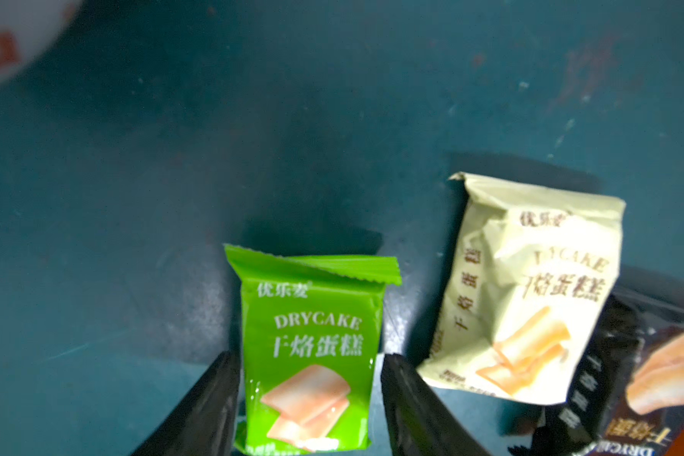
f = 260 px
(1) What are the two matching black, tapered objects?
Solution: Gripper fingers
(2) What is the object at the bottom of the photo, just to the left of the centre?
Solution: A green packet of dry cake
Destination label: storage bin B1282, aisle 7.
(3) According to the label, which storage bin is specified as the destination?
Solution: B1282
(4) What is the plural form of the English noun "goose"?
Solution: Geese
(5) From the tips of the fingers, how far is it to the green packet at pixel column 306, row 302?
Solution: 0.034 m
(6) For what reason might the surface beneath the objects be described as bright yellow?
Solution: The surface is not bright yellow; it is a dark teal colour.
